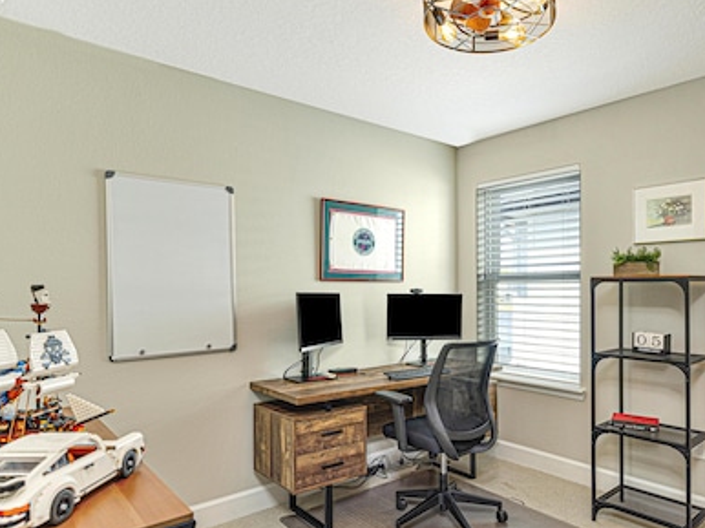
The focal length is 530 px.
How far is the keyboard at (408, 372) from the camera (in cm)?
332.4
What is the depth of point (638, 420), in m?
2.942
